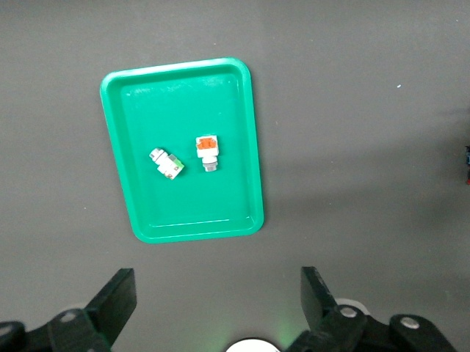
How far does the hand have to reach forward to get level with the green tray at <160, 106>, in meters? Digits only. 0.376
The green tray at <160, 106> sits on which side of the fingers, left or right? left
